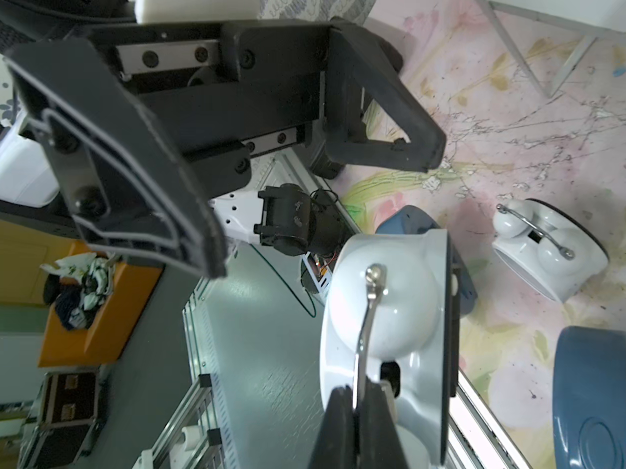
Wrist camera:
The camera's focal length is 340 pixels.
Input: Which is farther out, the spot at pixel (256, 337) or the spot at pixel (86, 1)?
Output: the spot at pixel (256, 337)
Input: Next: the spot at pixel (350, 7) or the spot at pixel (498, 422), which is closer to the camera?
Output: the spot at pixel (498, 422)
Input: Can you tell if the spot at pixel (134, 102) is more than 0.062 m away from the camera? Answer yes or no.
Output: yes
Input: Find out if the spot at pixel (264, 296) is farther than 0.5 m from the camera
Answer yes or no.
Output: yes
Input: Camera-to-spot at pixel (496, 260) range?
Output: approx. 0.36 m
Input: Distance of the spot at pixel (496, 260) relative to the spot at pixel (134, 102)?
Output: approx. 0.37 m
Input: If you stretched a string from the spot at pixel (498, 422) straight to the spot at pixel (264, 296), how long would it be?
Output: approx. 0.48 m
